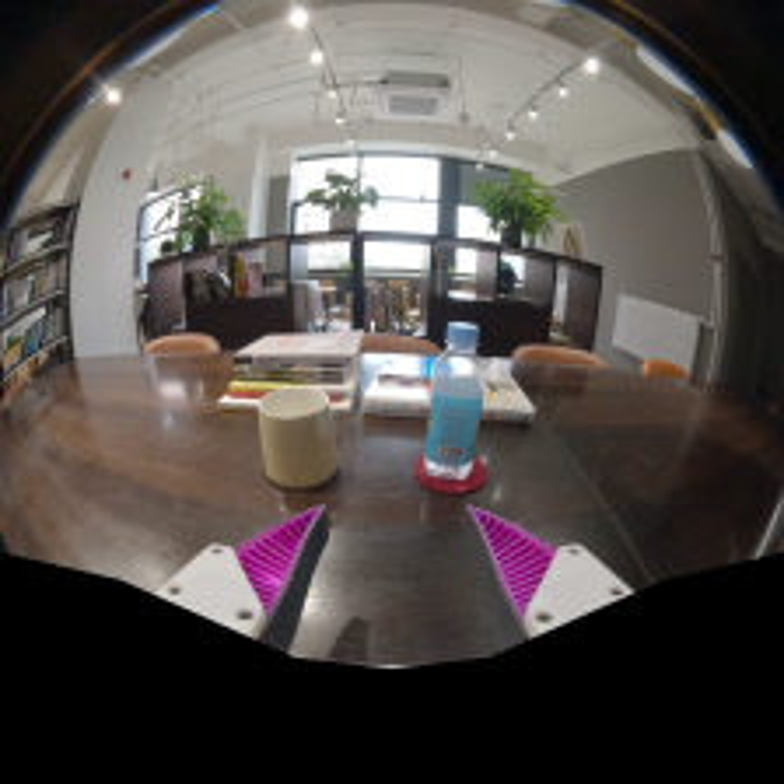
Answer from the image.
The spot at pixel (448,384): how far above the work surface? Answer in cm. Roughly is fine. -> 12 cm
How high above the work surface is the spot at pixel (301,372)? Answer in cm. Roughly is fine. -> 5 cm
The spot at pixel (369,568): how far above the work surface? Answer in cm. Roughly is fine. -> 0 cm
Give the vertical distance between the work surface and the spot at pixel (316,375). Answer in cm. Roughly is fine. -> 5 cm
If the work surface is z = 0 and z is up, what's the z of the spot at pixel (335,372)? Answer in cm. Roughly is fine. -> 5 cm
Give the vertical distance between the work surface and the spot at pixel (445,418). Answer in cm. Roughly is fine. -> 8 cm
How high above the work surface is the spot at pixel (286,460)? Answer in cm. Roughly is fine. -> 4 cm
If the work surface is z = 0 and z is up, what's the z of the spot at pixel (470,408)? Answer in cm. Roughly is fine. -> 9 cm
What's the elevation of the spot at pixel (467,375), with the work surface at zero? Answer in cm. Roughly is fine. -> 13 cm
